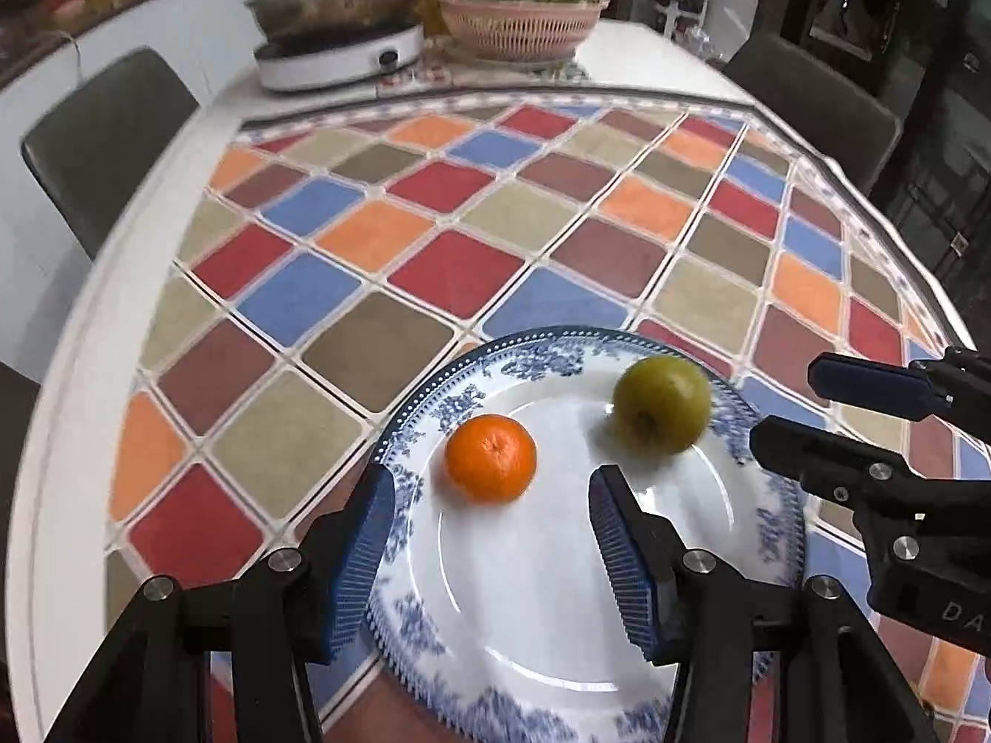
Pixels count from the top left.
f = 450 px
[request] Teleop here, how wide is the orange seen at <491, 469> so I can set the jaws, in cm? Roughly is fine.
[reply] 4 cm
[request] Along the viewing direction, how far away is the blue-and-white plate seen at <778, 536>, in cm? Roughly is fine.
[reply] 18 cm
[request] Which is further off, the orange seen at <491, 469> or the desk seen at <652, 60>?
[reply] the desk
